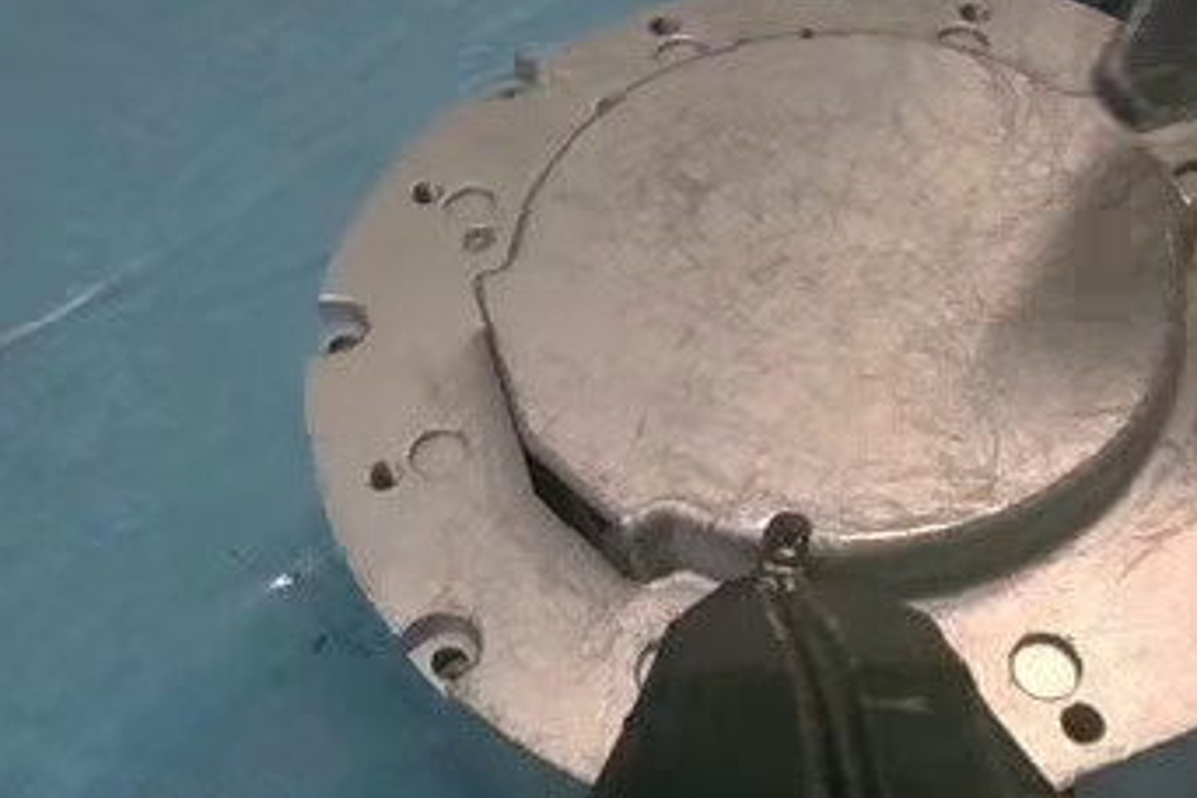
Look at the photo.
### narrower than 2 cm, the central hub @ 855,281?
No.

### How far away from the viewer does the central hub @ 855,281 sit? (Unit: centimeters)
Roughly 12.0 cm.

